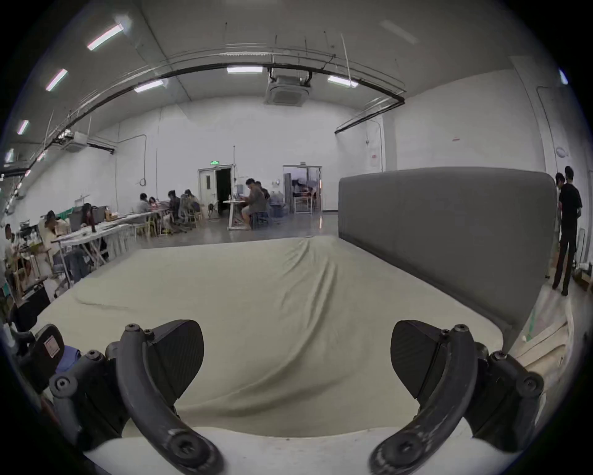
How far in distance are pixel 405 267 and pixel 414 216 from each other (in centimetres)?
25.8

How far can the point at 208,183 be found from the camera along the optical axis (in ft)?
20.754

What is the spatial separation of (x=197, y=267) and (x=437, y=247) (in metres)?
1.190

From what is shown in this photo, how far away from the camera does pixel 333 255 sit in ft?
3.432

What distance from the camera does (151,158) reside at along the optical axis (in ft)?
17.218

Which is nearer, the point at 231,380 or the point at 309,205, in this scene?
the point at 231,380

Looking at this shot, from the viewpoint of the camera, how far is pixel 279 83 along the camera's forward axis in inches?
110.54

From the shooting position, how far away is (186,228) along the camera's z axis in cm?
434.4

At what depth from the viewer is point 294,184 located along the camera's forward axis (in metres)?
7.374

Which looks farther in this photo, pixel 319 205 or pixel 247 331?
pixel 319 205

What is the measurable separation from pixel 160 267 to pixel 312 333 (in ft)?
3.154

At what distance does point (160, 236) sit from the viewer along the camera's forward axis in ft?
13.096

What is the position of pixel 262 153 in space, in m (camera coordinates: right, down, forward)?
(-1.373, -3.423, 6.557)

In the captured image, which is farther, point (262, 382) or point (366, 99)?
point (366, 99)

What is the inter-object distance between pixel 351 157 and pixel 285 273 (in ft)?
26.908

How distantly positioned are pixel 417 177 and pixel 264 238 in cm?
320.1

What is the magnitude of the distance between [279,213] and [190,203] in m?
3.087

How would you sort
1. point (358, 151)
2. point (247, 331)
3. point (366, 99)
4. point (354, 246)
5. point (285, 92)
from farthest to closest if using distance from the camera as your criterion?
point (358, 151) > point (366, 99) > point (285, 92) > point (354, 246) > point (247, 331)

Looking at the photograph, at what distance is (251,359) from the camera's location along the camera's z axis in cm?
34.9

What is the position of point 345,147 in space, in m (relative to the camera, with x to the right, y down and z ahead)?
(2.288, -4.206, 7.307)

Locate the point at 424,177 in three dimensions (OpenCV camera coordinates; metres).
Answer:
(0.564, -0.267, 0.613)

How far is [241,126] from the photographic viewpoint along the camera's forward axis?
6.034m

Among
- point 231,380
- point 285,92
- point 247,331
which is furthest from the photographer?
point 285,92
